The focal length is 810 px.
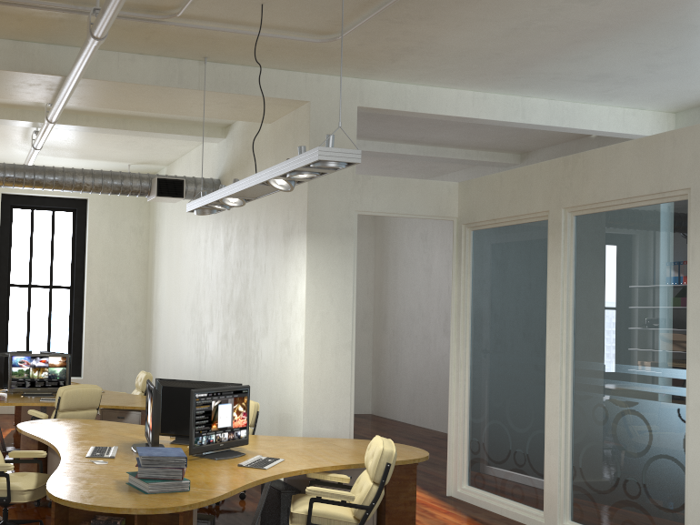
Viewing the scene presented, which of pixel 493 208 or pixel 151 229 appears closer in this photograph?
pixel 493 208

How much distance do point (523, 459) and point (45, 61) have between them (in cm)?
600

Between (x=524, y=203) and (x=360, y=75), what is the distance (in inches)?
82.8

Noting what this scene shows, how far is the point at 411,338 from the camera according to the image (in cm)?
1551

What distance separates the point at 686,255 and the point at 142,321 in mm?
9889

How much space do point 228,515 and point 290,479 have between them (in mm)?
796

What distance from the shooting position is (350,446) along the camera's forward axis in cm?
742

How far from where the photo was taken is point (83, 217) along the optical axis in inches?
562

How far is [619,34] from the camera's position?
7883 millimetres

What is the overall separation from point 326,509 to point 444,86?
522 cm

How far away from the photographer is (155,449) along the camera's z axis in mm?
5210

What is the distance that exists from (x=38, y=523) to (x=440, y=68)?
5903mm

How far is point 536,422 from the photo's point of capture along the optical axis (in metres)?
8.24

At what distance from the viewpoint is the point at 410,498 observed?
705cm

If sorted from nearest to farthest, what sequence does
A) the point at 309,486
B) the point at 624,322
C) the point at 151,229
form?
the point at 309,486, the point at 624,322, the point at 151,229

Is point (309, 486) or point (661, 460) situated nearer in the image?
point (309, 486)

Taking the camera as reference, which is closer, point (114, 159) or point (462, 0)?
point (462, 0)

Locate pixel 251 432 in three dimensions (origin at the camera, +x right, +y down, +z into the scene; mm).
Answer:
(-992, 1749, 8267)

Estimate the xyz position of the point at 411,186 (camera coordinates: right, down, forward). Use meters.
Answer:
(0.63, -0.82, 9.14)

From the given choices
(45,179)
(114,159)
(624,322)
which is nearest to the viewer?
(624,322)

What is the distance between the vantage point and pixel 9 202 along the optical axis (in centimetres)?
1367

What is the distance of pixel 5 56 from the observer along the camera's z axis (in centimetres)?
717

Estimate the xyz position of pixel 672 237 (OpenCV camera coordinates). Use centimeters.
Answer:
(242, -18, 707)
